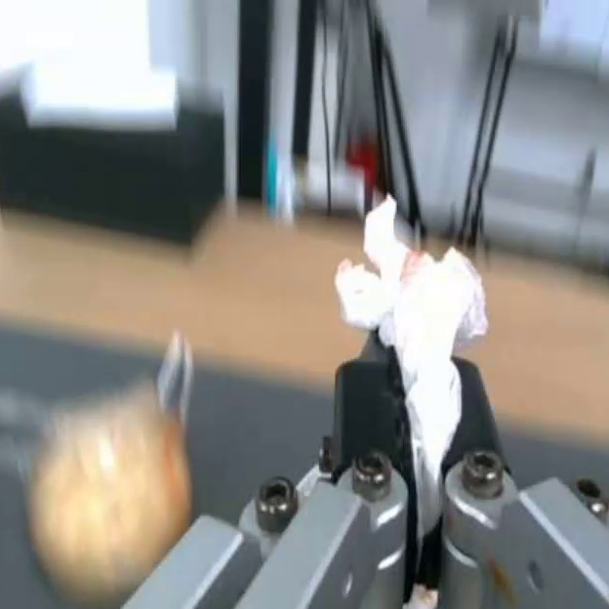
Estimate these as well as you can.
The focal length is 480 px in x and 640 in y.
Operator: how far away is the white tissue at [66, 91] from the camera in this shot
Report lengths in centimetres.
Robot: It's roughly 42.9 cm from the lens.
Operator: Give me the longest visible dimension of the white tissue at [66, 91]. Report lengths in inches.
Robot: My estimate is 5.4 in.
